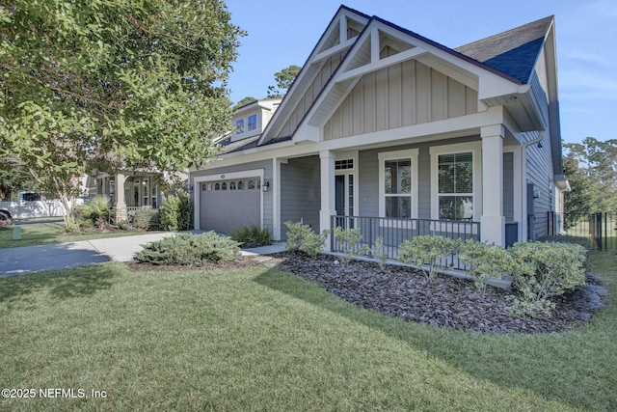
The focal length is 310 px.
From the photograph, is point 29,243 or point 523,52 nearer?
point 523,52

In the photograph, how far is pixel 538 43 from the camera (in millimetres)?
6984

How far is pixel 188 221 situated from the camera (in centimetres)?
1454

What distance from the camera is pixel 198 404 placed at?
2.42 metres

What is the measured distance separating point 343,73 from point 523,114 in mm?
3898

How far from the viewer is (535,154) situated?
31.6 ft

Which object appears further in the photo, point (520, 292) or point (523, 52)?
point (523, 52)

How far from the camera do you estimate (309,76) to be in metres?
10.1

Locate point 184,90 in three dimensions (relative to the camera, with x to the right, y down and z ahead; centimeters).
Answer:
(-236, -220, 598)

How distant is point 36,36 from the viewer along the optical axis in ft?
10.2

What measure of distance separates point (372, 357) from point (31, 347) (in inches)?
141

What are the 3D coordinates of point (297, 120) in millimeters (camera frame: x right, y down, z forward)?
(-361, -2797, 10227)

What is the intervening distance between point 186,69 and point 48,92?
3281mm

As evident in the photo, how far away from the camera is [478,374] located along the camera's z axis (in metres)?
2.84

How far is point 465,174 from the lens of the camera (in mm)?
7809

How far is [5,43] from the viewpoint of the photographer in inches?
110

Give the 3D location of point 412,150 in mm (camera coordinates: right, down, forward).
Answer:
(2852, -1539, 8633)

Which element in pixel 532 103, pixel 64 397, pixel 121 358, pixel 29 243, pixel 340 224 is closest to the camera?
pixel 64 397

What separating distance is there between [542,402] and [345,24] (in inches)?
375

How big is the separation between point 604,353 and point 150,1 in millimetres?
6449

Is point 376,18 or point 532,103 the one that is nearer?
point 532,103

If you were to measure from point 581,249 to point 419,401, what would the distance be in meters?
4.66

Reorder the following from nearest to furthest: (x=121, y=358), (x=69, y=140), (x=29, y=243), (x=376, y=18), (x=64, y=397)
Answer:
(x=64, y=397) < (x=121, y=358) < (x=69, y=140) < (x=376, y=18) < (x=29, y=243)
